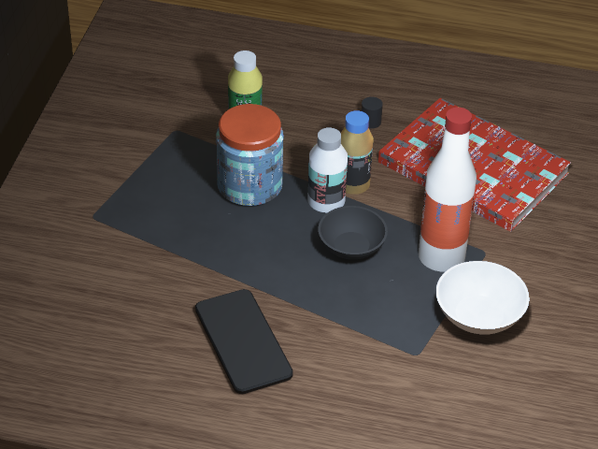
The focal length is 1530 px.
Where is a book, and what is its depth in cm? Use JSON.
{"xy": [495, 159], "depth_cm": 204.4}
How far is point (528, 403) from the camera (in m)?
1.77
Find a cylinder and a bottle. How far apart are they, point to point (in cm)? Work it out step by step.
Cylinder: at (373, 110), depth ≈ 209.2 cm
Bottle: at (244, 80), depth ≈ 204.8 cm
Difference across the image ≈ 17.9 cm
Depth difference = 209.2 − 204.8 = 4.4 cm
Total distance = √(difference across the image² + depth difference²) = √(17.9² + 4.4²) = 18.4 cm
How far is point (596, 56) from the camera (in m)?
3.27
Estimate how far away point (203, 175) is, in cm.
203.8
